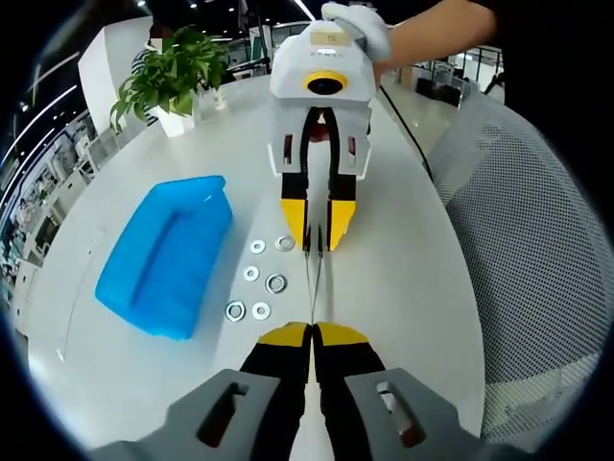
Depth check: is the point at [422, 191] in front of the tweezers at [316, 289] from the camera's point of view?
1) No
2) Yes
1) No

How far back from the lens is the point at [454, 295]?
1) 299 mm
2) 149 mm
2) 149 mm

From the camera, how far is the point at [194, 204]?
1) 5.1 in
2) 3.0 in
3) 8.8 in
3) 8.8 in

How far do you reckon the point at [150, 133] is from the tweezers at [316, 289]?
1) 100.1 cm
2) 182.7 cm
1) 100.1 cm

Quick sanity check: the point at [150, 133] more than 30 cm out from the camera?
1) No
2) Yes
2) Yes

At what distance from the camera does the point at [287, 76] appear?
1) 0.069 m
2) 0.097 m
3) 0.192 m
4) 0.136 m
2) 0.097 m

